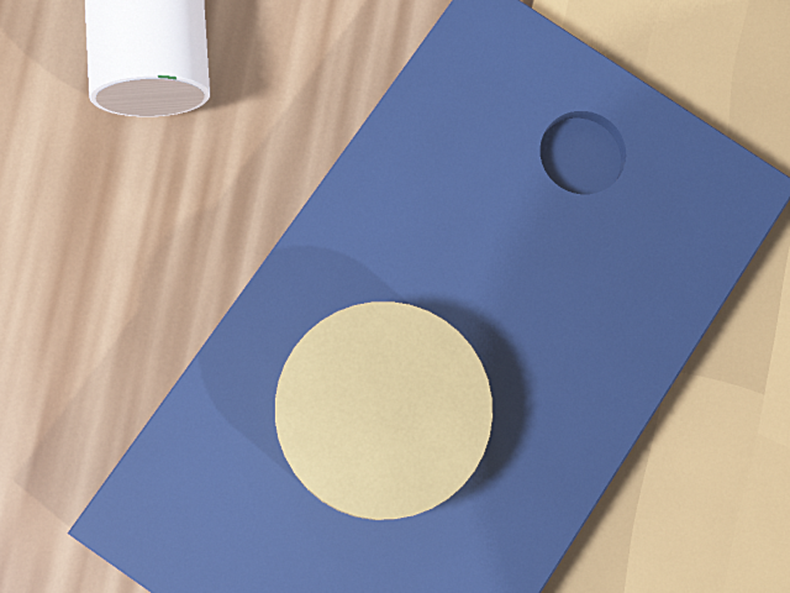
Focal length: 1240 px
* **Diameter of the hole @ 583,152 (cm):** 2
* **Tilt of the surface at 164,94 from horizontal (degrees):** 90
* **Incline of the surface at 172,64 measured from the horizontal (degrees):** 29
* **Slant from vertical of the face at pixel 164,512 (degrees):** 90
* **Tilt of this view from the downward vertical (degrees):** 11
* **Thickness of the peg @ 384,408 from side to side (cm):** 4
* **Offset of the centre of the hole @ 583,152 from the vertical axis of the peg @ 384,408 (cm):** 7
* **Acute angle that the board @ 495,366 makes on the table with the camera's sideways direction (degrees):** 56
